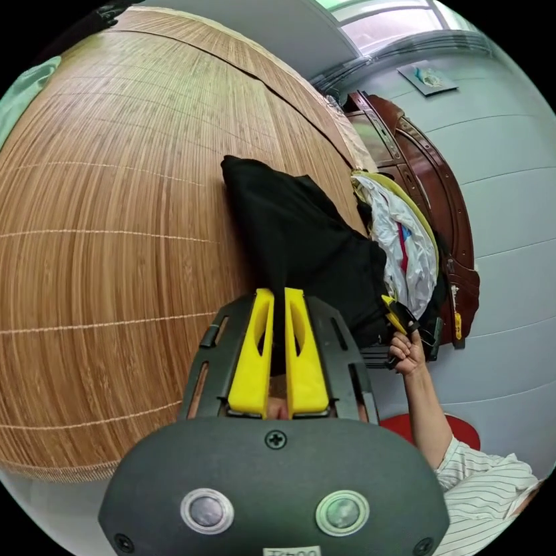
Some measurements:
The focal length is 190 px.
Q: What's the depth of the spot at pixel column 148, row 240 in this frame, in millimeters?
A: About 153 mm.
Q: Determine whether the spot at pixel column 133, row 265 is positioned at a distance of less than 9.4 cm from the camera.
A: Nope.
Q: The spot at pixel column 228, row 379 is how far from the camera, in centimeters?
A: Around 6.5 cm.
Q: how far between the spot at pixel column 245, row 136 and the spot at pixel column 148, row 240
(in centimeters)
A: Roughly 29.4 cm.
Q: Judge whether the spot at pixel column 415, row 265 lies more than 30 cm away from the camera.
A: Yep.
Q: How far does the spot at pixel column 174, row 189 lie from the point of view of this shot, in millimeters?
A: The camera is 184 mm from the spot at pixel column 174, row 189.
